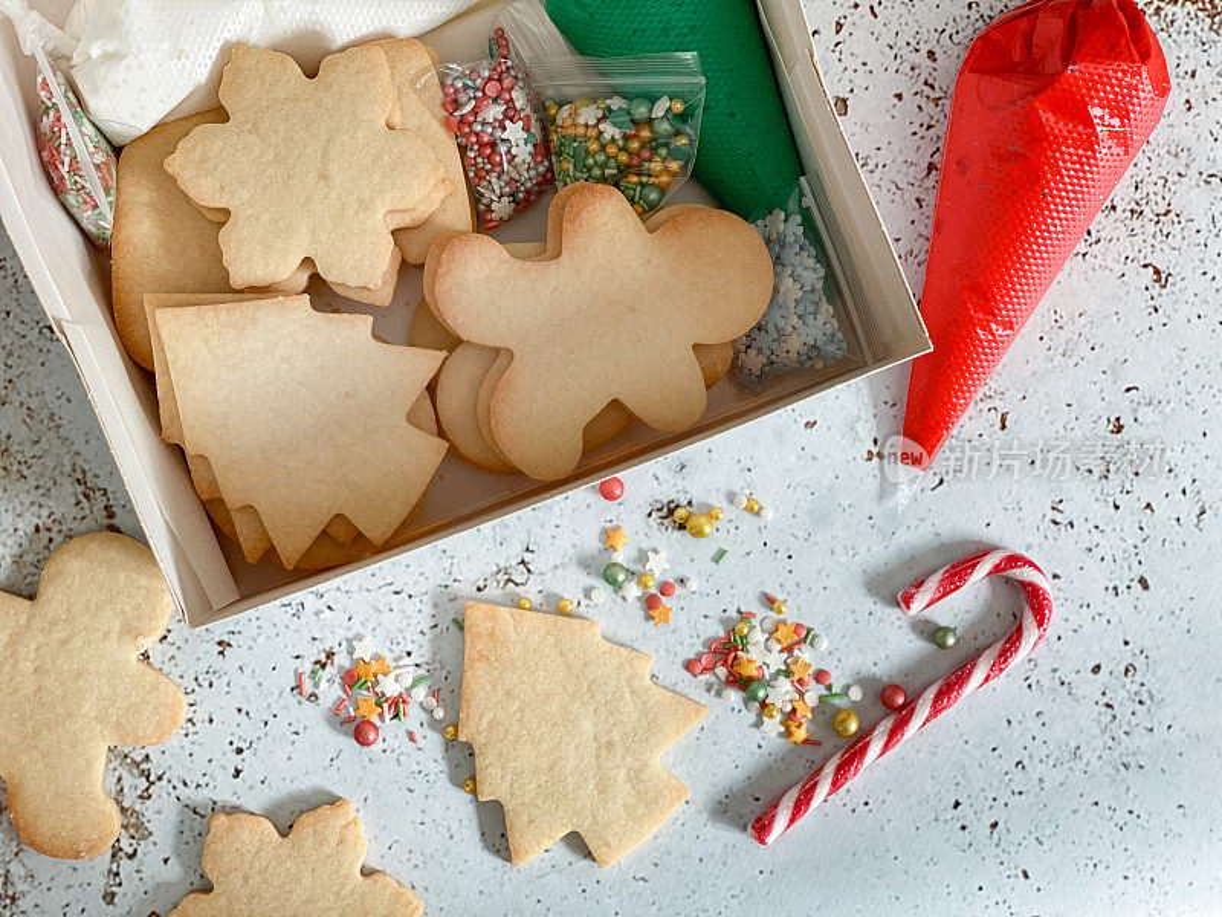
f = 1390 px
Find out if the red and white candy cane is farther than 7.3 inches from the camera
Answer:
Yes
Would you say the christmas tree shaped cookie at (301, 414) lies more than 29 inches from where the camera is?
Answer:
No
How far off is the clear plastic bag of sprinkles at (793, 298) from whoever took this picture? In inches, please. Reply in plain English.
Answer:
About 16.9 inches.
How much distance lies between the red and white candy cane at (929, 694) and the christmas tree shaped cookie at (301, 414), point to point? In inches, please. Reply in plain English.
Answer:
About 8.7 inches.
Estimate depth: the gingerbread man cookie at (599, 317). In inches, please. Reply in plain English.
Answer:
Close to 16.5 inches.
Length of the straight line joining the spot at (758, 734) and the gingerbread man cookie at (599, 317)? In inches, please. Reply in plain English.
Answer:
Approximately 5.9 inches.
